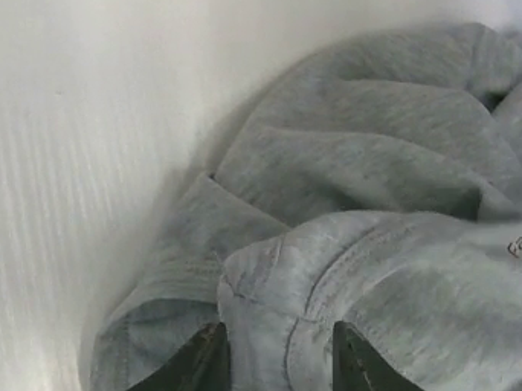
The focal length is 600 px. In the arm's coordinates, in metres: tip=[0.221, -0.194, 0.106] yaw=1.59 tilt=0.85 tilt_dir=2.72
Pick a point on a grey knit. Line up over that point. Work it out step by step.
Grey knit: at (434, 188)
Going straight down, the gripper lands at: (224, 310)
Gap right in the image ~ 0.079 m
Gap up in the image ~ 0.036 m
Image right, in the arm's axes = (cos(yaw), sin(yaw)) = (cos(1.59), sin(1.59)) = (-0.019, 1.000)
Image up, in the arm's axes = (-sin(yaw), cos(yaw)) = (-1.000, -0.019)
Move = gap right * image right + gap up * image up = 0.079 * (-0.019, 1.000) + 0.036 * (-1.000, -0.019) = (-0.038, 0.078) m
New position = tip + move = (0.221, -0.194) + (-0.038, 0.078) = (0.183, -0.116) m
Length of the move = sqrt((-0.038)**2 + 0.078**2) = 0.087 m
Lined up already (within 0.02 m)? 0.087 >= 0.02, so no
